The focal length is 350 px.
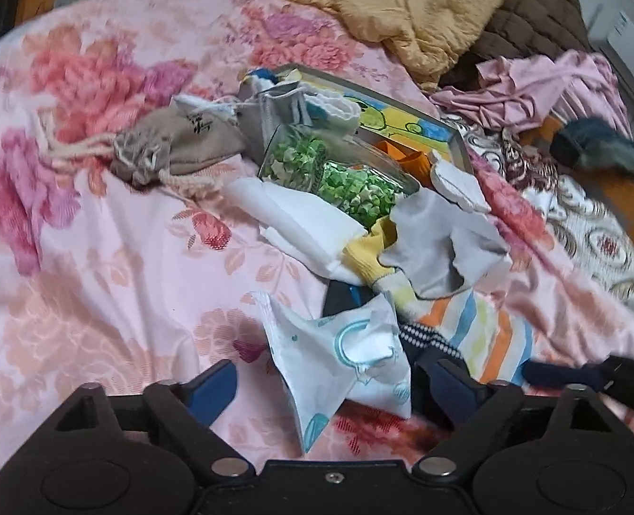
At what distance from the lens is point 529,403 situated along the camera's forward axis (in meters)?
0.077

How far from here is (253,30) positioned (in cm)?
65.8

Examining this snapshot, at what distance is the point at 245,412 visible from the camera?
0.520ft

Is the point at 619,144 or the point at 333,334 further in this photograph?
the point at 619,144

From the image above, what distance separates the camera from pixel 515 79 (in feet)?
2.140

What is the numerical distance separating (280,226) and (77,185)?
0.141 meters

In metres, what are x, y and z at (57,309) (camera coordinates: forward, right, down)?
(0.162, -0.150, 0.027)

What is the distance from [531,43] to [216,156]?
1.029 metres

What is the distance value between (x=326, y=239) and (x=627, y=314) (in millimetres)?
369

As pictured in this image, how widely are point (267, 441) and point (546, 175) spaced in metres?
0.578

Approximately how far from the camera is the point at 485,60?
78.9 centimetres

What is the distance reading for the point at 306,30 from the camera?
731mm

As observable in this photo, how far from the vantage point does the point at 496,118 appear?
65.7 cm

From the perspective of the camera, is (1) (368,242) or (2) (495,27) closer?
(1) (368,242)

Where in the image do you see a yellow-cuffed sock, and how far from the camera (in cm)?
[368,251], 24.3 cm

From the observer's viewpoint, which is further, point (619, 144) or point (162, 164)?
point (619, 144)

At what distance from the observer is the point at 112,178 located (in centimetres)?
21.1

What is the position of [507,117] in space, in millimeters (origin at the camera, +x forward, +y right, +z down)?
(655, 413, -317)
